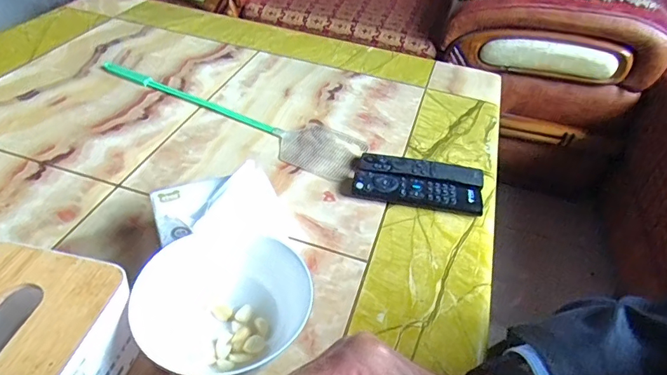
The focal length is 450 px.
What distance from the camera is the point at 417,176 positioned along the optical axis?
1.934ft

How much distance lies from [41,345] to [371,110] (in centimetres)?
55.5

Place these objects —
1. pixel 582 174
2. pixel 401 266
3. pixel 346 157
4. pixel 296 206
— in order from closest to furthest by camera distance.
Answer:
pixel 401 266
pixel 296 206
pixel 346 157
pixel 582 174

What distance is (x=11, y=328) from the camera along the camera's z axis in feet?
1.00

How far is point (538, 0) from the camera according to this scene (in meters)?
1.08

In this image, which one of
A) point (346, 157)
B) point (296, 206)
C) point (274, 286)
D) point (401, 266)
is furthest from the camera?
point (346, 157)

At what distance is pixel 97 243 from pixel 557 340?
0.44m

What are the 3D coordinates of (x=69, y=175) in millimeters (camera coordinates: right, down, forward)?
(-324, -15, 557)

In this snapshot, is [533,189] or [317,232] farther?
[533,189]

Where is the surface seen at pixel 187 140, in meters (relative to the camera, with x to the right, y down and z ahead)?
(-0.204, -0.066, 0.632)

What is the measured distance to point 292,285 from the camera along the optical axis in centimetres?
39.7

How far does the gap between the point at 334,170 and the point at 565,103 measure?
877 mm

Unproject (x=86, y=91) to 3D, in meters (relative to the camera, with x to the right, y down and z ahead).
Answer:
(-0.383, -0.148, 0.701)

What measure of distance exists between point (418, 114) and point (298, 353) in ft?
1.53

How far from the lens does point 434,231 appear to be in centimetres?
54.1

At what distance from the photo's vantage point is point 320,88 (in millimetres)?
779

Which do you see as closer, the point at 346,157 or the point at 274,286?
the point at 274,286

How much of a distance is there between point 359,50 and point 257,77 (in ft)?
0.74

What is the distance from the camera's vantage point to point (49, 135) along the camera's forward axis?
2.014 feet

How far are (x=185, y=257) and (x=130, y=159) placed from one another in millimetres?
242

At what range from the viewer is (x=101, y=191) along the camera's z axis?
0.54 metres

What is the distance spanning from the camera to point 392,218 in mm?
550
